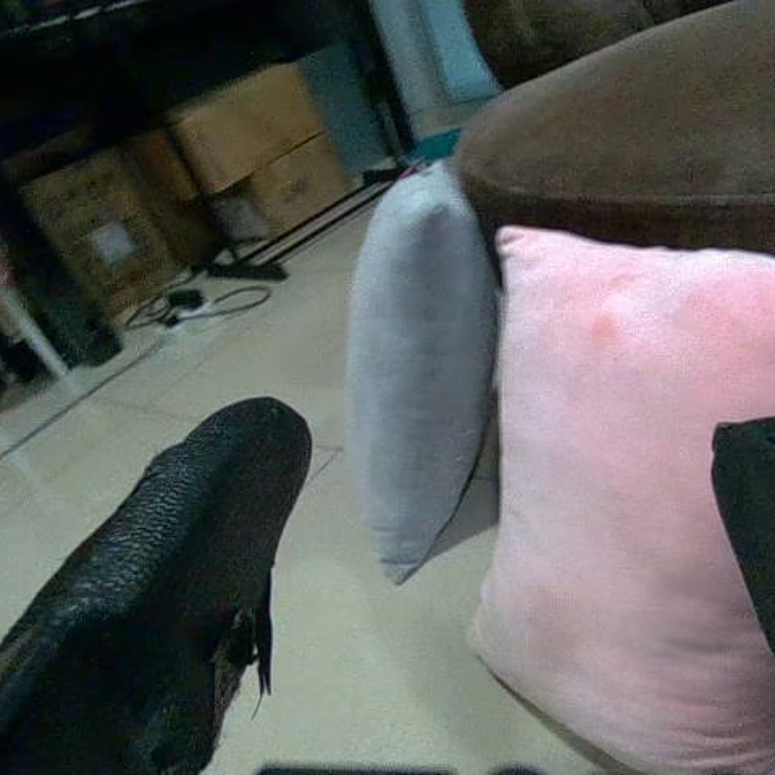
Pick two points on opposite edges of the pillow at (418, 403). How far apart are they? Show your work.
Real size ~ 44.3 cm
Edge pixels: (410, 573), (431, 166)
Apparent size = sqrt((431 - 410)**2 + (573 - 166)**2) = 408 px
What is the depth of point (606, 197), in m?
0.476
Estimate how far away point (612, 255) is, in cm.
45.6
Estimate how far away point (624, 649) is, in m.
0.416
